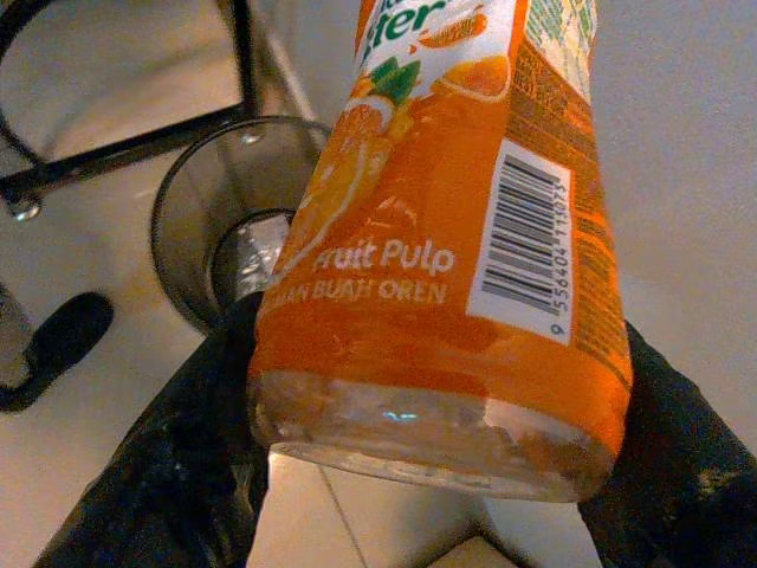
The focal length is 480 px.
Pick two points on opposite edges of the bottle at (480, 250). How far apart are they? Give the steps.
Actual size ≈ 5.0 cm
Edges: (283, 250), (613, 250)
Size in pixels = 613 - 283 = 330 px
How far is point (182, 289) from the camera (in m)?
0.538
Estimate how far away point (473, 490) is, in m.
0.080
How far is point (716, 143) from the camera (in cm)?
16.7
